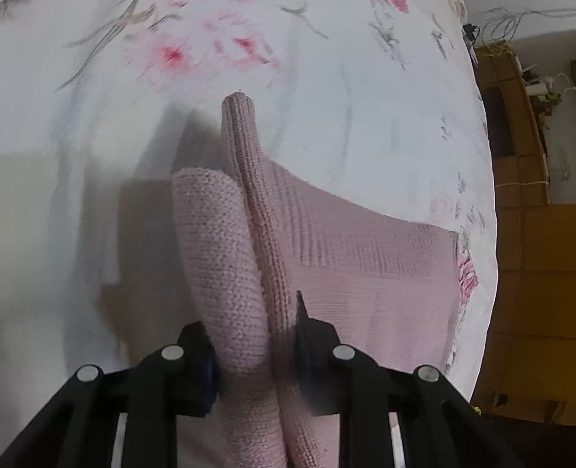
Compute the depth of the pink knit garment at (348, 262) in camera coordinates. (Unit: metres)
0.241 metres
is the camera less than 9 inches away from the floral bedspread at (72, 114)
yes
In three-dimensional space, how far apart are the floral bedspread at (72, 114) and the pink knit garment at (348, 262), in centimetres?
23.0 centimetres
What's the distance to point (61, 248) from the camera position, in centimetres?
10.1 centimetres
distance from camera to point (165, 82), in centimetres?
13.9 centimetres
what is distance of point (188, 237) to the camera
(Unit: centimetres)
9.9 centimetres
